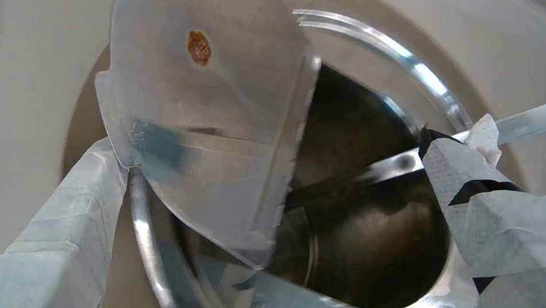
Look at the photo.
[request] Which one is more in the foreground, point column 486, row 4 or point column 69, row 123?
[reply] Pretty sure it's point column 69, row 123.
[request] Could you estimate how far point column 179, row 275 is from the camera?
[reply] Maybe 15.3 centimeters.
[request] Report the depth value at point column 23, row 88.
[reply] The depth is 15.7 centimeters.
